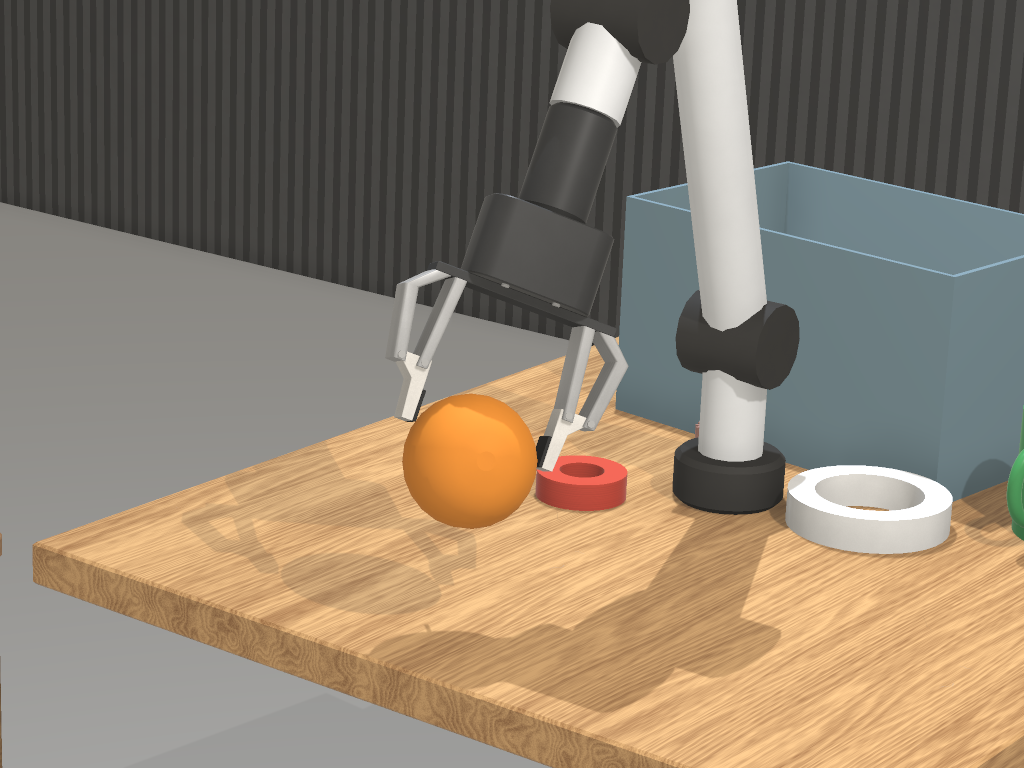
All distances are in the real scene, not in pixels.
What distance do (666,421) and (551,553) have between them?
0.300 m

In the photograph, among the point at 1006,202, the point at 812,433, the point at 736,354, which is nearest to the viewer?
the point at 736,354

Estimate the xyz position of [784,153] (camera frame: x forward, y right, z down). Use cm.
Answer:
(489.4, 48.8, -41.3)

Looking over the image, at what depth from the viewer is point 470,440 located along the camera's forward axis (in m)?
1.621

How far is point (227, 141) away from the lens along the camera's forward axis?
5.701 meters

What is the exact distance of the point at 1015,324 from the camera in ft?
6.420

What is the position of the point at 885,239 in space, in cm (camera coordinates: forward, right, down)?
(216.1, 29.5, -11.4)

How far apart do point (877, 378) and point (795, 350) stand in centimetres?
7.5

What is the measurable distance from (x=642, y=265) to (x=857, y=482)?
10.36 inches

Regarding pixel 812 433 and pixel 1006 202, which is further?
pixel 1006 202

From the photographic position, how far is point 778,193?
7.256ft

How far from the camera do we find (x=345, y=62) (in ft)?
17.920

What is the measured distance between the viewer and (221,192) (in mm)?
5743

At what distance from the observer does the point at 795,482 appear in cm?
190.4

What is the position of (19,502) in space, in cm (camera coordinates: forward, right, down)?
(429.1, -77.4, 18.6)

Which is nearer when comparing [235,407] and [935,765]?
[935,765]

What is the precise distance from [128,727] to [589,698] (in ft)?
6.570

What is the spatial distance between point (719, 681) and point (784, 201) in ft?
2.246

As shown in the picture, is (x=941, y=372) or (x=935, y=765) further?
(x=941, y=372)

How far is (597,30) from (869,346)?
0.389 m

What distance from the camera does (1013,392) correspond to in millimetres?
1977

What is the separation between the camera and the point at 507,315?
535.4cm

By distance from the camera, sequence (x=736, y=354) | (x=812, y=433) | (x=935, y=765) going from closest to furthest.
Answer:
(x=935, y=765)
(x=736, y=354)
(x=812, y=433)
